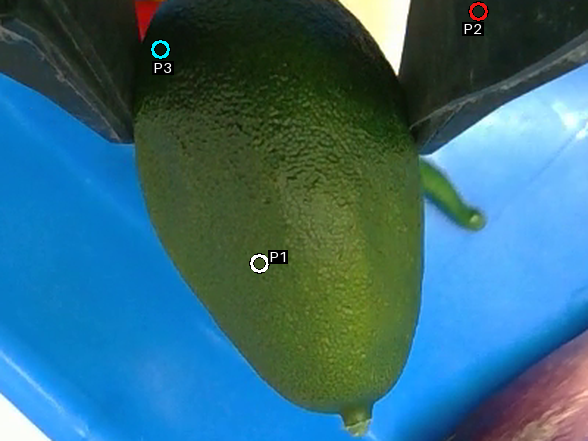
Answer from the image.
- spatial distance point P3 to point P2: 58mm.
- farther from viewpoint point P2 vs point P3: Point P3.
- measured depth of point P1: 115mm.
